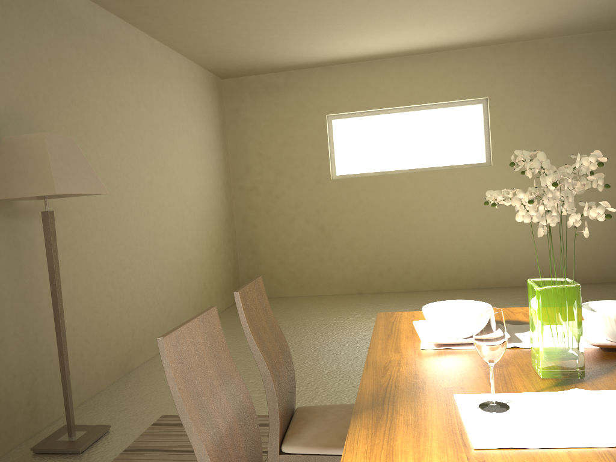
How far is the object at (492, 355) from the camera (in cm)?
124.5
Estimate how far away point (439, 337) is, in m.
1.83
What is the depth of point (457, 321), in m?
1.79
